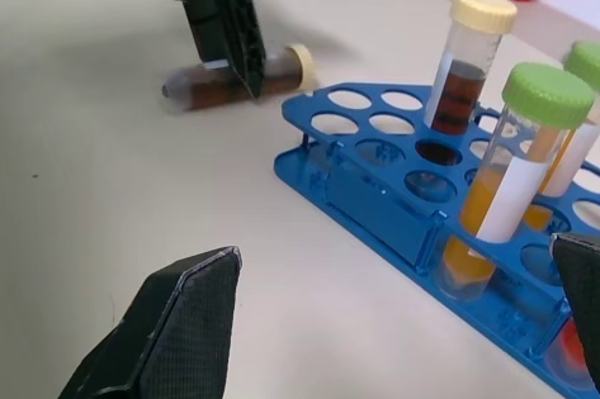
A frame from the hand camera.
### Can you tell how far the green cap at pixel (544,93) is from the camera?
~188 mm

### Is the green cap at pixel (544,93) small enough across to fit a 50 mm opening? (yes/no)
yes

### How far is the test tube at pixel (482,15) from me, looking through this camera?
~255 mm

